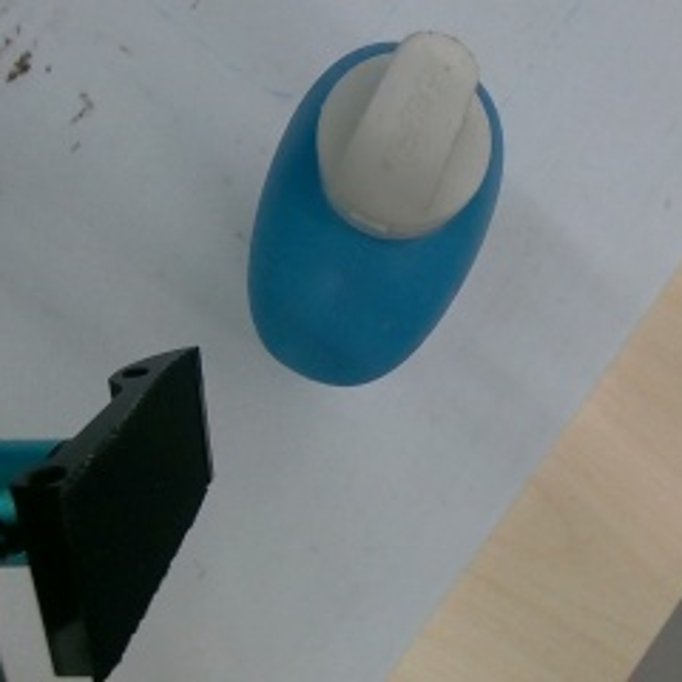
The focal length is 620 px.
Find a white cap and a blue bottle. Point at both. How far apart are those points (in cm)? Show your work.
White cap: pixel (404, 120), depth ~ 10.5 cm
Blue bottle: pixel (382, 180), depth ~ 11.0 cm
Gap in the image plane ~ 1.0 cm
Depth gap = 11.0 - 10.5 = 0.5 cm
Total distance = sqrt(gap in the image plane**2 + depth gap**2) = sqrt(1.0**2 + 0.5**2) = 1.1 cm
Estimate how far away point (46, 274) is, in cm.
28.5
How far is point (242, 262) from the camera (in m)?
0.297
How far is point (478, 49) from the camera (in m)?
0.314
